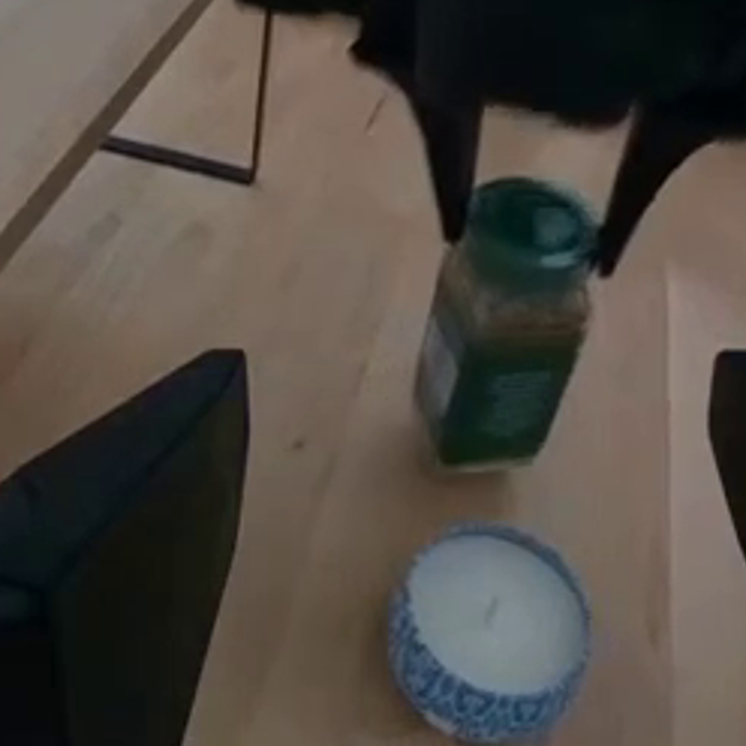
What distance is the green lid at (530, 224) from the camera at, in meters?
0.310
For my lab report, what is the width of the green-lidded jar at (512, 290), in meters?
0.049
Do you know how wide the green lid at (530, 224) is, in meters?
0.040
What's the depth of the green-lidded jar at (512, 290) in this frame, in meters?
0.304
